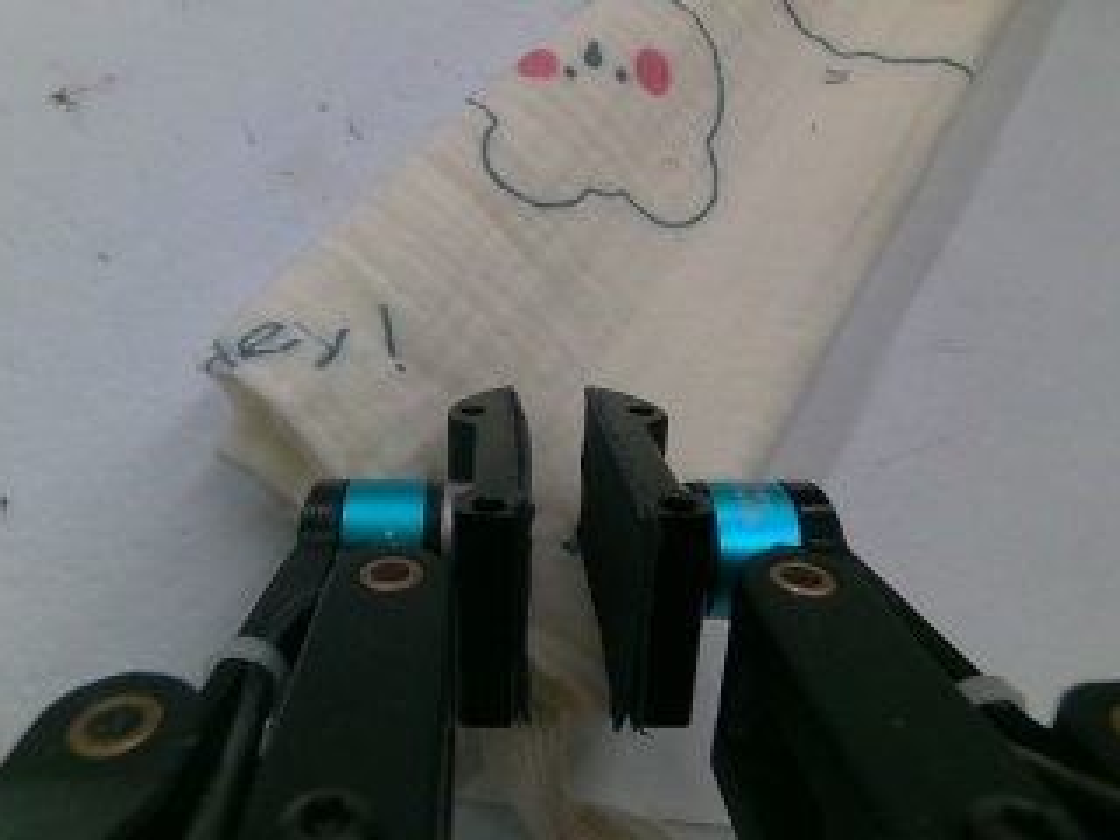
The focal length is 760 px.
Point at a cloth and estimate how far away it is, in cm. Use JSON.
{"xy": [621, 236], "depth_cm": 13.5}
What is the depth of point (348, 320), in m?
0.105
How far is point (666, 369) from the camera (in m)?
0.121
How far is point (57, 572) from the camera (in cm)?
11.0
